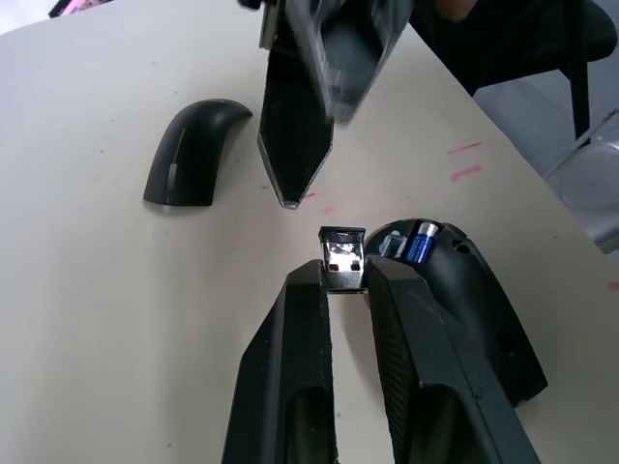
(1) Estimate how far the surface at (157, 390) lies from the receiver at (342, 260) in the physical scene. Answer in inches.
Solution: 6
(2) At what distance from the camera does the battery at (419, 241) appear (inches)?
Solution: 7
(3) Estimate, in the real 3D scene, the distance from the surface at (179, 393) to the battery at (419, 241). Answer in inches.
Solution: 6
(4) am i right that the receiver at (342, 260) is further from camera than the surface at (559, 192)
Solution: no
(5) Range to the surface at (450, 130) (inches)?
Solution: 10
